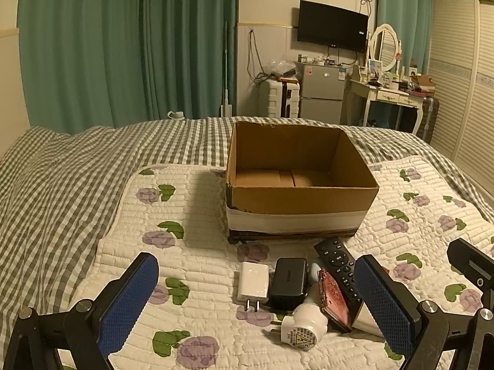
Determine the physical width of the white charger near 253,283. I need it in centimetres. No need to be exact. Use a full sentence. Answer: To grasp the white charger near 253,283, the gripper must open about 4 cm.
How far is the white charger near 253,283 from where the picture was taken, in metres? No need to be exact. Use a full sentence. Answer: In camera coordinates, the white charger near 253,283 has a depth of 0.30 m.
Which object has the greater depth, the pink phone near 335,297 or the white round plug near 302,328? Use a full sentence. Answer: Ranking the pink phone near 335,297 and the white round plug near 302,328 by depth, the farther comes out as the pink phone.
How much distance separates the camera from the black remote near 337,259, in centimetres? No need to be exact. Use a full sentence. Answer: In camera coordinates, the black remote near 337,259 has a depth of 31 cm.
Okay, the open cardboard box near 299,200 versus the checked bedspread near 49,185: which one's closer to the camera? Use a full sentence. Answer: Between the open cardboard box near 299,200 and the checked bedspread near 49,185, the lens is nearest to the open cardboard box.
